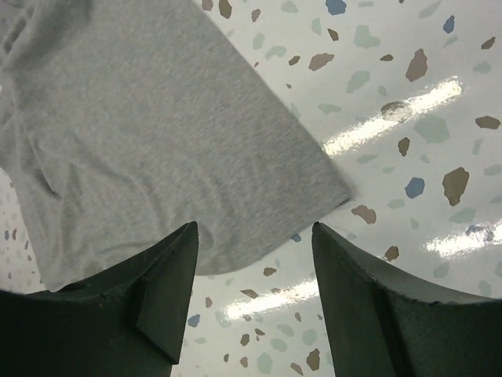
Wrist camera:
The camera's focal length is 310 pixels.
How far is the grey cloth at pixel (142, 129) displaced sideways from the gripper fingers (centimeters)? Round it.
Left by 13 centimeters
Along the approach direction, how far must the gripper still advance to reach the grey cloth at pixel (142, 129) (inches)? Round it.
7 inches
